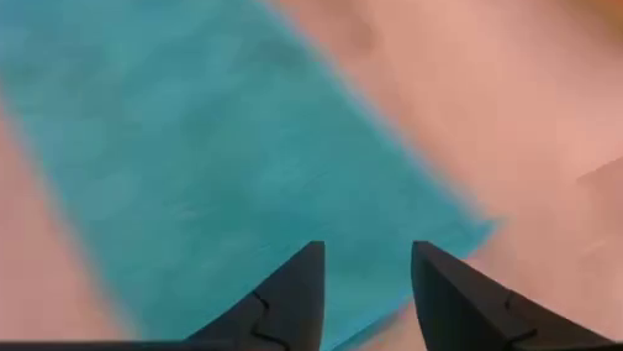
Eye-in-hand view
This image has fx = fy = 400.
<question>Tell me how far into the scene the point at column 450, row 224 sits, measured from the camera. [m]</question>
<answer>about 0.175 meters</answer>
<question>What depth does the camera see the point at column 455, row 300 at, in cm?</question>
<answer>about 7.5 centimeters</answer>
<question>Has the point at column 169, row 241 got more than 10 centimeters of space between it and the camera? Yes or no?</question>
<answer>yes</answer>
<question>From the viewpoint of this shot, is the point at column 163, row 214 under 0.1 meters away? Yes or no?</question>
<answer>no</answer>
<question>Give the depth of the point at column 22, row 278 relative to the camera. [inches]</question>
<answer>about 8.1 inches</answer>
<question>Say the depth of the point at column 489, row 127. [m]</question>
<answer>about 0.186 meters</answer>
